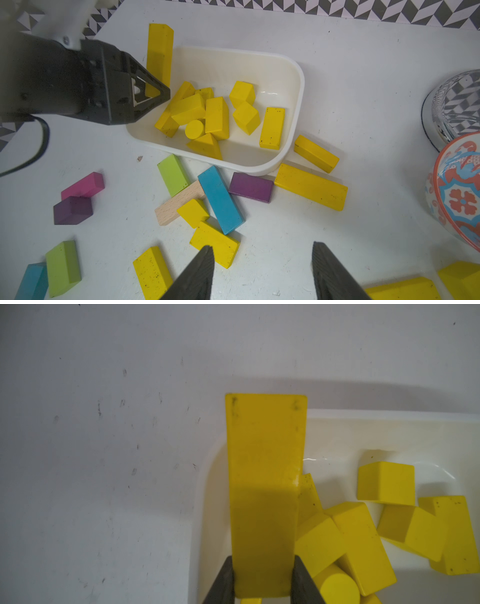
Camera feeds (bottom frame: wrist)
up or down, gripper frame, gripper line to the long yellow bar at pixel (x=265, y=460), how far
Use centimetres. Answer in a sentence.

Offset is 6 centimeters up.

